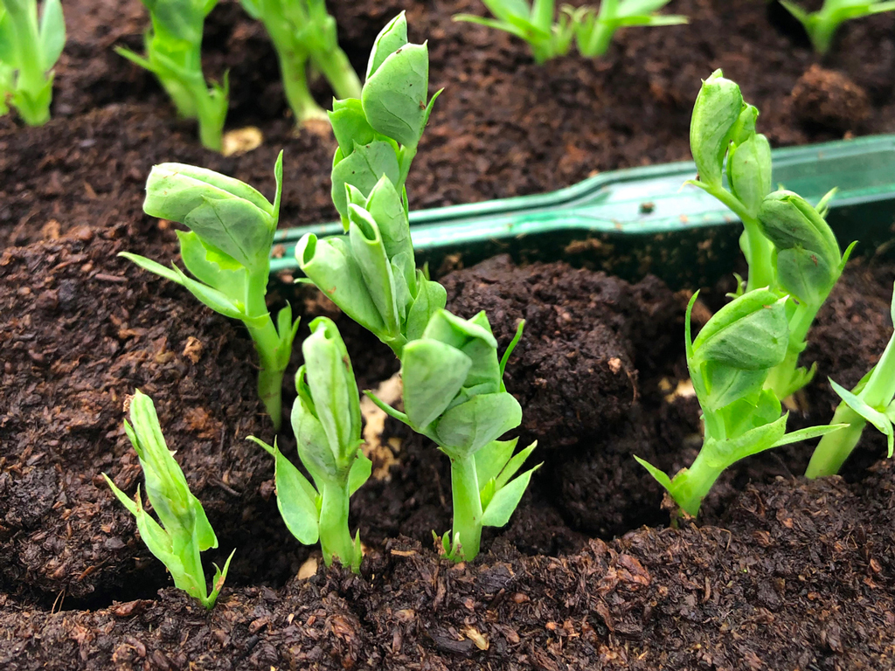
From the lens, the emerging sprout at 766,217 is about 14.9 centimeters away.
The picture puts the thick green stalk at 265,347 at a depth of 16.9 centimeters.
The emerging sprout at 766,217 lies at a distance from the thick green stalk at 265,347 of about 7.8 centimeters.
